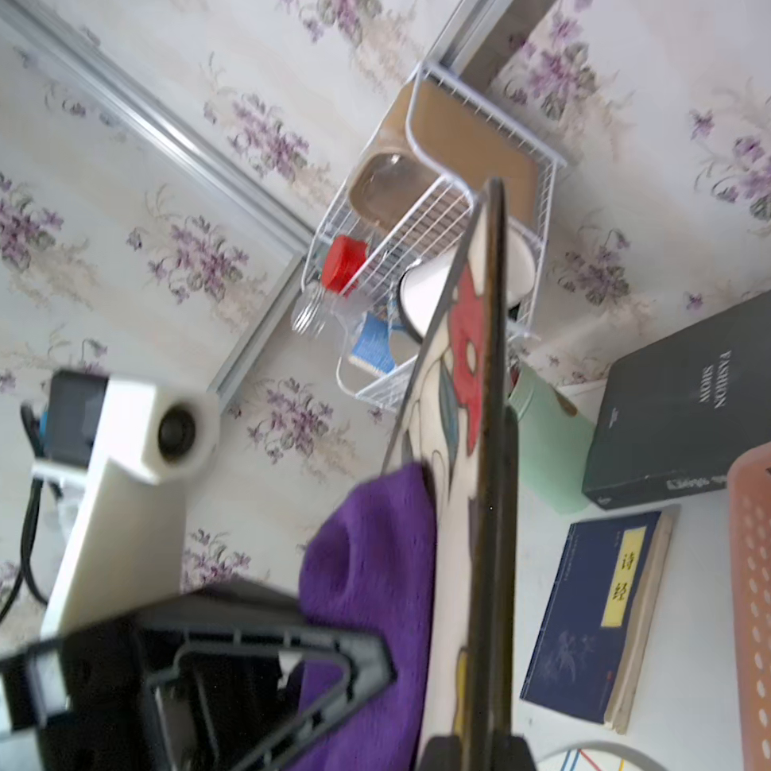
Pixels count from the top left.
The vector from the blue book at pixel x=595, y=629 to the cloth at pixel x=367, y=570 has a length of 385 mm.
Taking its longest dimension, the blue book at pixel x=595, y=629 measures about 185 mm.
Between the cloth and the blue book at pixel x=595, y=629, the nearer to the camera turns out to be the cloth.
